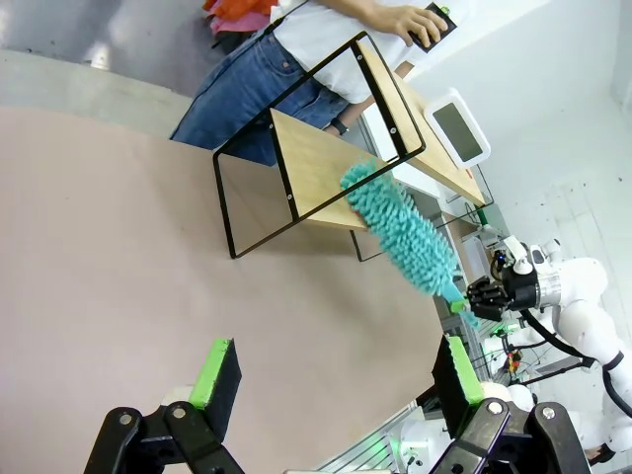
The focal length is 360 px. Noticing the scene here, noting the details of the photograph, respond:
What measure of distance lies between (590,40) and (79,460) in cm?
413.4

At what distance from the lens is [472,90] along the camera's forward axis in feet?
8.915

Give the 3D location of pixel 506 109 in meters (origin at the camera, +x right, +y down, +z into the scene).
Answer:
(1.824, -1.461, 3.025)

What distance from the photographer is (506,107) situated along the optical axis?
9.815ft

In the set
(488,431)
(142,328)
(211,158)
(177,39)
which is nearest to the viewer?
(488,431)

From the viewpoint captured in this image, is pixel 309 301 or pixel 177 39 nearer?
pixel 309 301

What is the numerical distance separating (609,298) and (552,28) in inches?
103.01

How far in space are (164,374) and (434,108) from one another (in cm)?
59.5

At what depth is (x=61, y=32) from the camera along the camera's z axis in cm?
126.2

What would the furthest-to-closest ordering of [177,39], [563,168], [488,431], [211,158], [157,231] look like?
[563,168]
[177,39]
[211,158]
[157,231]
[488,431]

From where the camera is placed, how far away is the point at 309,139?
1.987ft

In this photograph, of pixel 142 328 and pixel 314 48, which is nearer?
pixel 142 328

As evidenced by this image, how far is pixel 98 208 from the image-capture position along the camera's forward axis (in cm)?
44.7

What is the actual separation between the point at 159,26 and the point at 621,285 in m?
4.614

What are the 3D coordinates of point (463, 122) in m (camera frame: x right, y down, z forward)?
(0.246, -0.232, 0.562)

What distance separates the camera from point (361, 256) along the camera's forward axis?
962mm

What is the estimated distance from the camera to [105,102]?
1.404m

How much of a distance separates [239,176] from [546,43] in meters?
3.153

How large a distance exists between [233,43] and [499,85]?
90.72 inches

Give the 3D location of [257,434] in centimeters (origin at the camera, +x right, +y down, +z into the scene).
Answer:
(-10.2, 27.7, 50.0)

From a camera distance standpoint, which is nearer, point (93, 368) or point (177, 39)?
point (93, 368)

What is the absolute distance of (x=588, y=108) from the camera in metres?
3.025

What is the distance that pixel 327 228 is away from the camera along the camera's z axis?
0.889m
